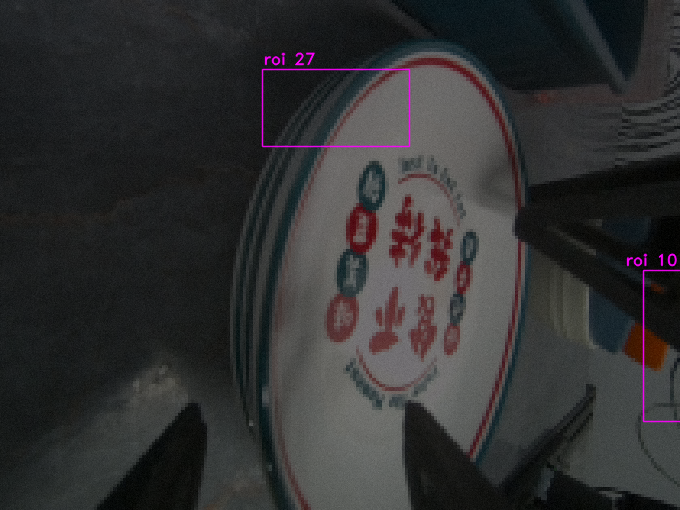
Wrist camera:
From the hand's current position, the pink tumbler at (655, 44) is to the right.
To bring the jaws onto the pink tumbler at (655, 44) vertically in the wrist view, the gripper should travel 9.2 cm up.
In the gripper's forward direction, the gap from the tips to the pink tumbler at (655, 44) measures 20.1 cm.
